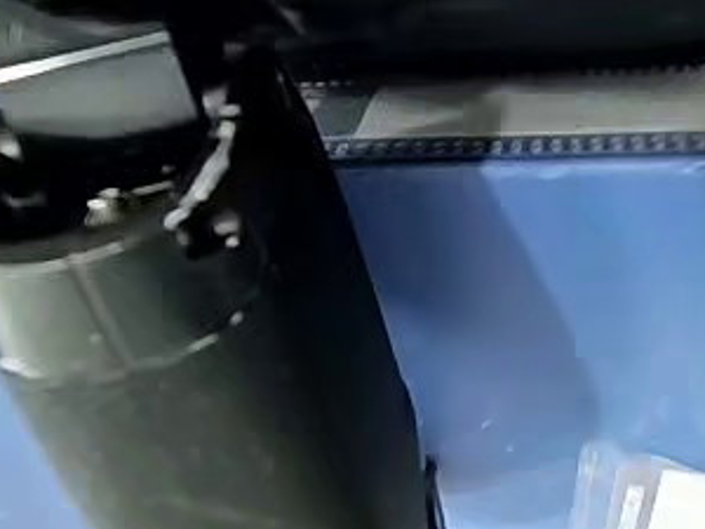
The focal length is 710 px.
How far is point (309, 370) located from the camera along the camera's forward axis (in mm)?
68

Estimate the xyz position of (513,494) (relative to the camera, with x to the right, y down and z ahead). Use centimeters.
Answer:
(2.8, 4.1, 12.2)

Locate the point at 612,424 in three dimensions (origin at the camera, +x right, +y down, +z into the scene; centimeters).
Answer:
(4.0, 2.5, 10.5)

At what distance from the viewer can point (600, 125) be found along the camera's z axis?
0.274ft

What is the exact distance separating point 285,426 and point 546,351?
4.6 cm

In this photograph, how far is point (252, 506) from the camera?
0.070 metres

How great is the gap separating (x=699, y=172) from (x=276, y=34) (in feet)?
0.166

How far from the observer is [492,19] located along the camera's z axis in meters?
0.075

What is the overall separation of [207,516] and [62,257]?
0.097ft

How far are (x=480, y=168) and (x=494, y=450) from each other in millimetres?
54

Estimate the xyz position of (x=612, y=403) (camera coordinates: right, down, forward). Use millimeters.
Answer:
(39, 21, 103)

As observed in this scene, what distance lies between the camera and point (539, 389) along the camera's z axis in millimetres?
104

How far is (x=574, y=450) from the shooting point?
110 millimetres

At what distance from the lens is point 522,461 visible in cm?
11.6

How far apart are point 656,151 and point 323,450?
0.166 feet

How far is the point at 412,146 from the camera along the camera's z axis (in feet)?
0.290

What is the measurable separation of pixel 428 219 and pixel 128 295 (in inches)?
1.68

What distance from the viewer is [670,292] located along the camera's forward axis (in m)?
0.091
